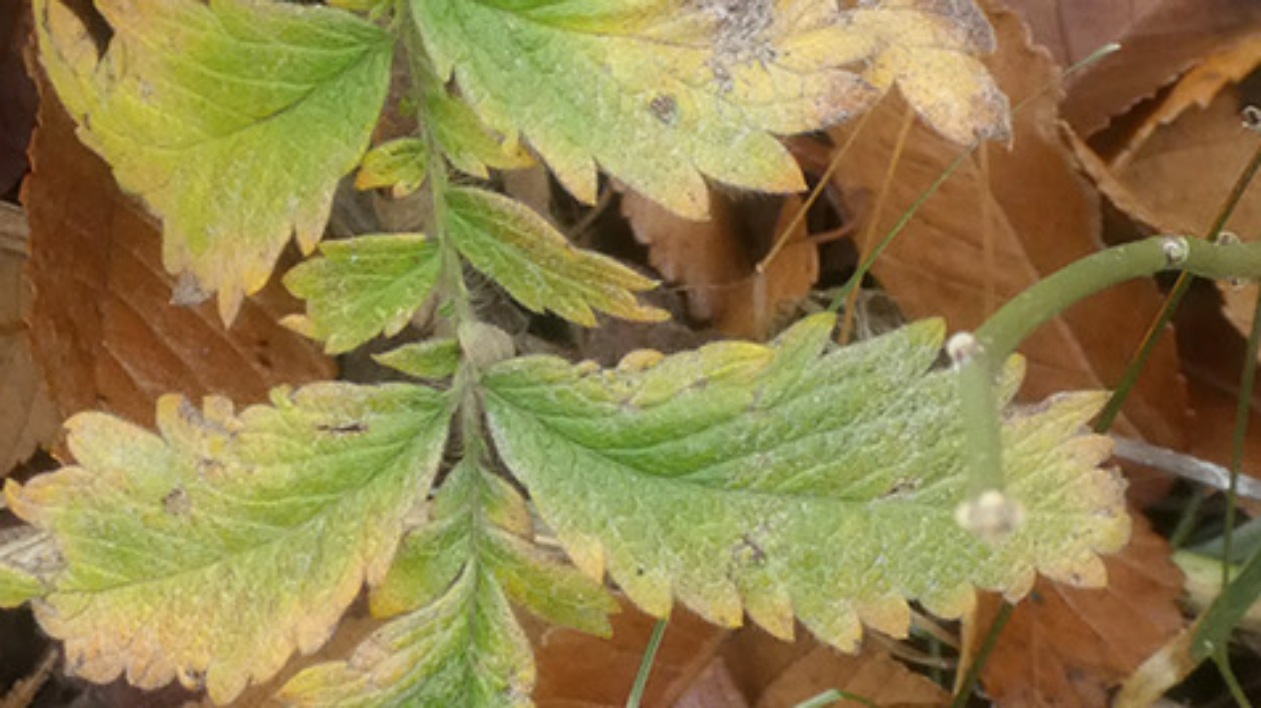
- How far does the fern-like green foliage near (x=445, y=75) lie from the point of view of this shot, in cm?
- 31.4 centimeters
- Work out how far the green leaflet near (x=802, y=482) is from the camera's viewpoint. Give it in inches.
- 11.8 inches
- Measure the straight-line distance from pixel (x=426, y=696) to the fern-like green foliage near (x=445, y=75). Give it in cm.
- 4.5 centimeters
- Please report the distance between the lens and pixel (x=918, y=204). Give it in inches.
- 13.6 inches
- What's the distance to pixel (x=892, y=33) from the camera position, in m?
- 0.301 meters
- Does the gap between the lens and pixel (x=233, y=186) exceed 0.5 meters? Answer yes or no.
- No
